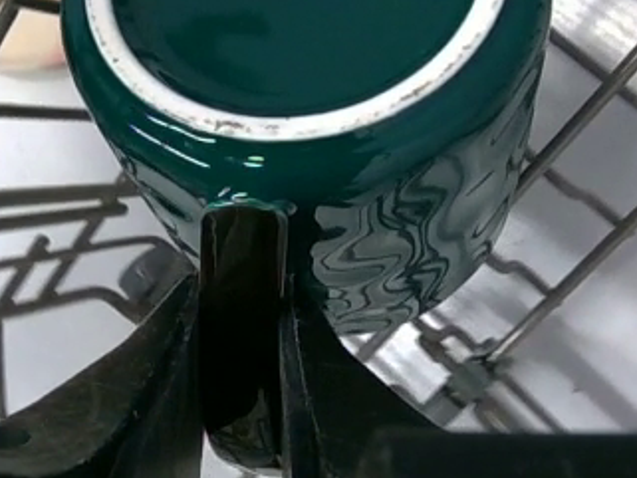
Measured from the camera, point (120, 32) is 121 mm away.
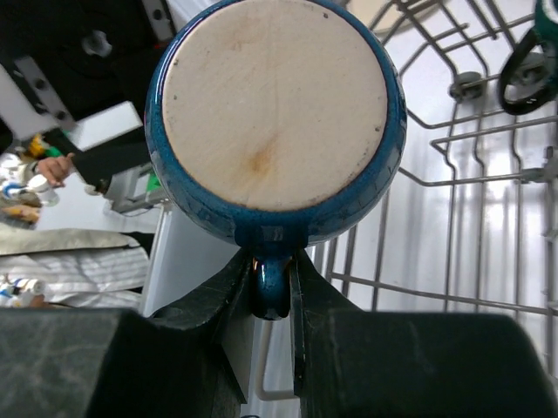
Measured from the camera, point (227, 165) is 94 mm away.
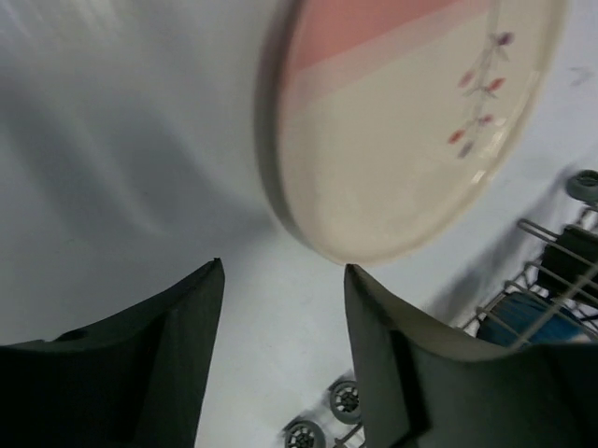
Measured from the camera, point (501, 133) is 274 mm away.
